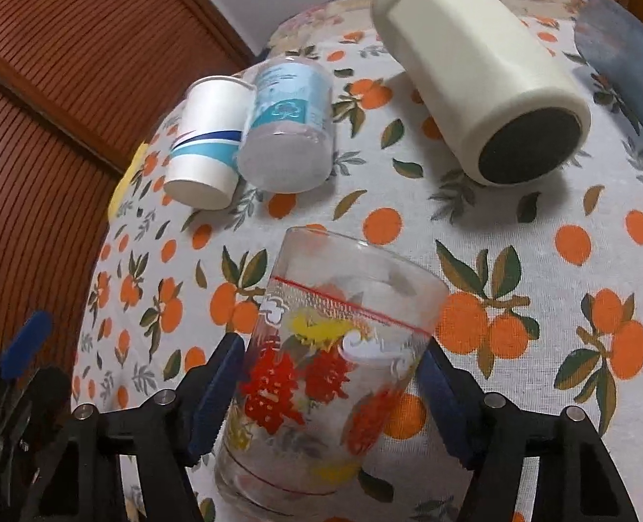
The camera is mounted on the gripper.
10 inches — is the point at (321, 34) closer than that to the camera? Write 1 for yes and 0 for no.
0
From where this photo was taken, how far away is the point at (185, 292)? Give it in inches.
7.9 inches
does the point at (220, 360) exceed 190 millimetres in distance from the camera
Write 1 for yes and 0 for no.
0
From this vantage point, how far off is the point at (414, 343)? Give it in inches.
3.7 inches
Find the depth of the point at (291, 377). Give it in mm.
89 millimetres
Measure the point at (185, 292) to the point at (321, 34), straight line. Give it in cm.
97.3 centimetres
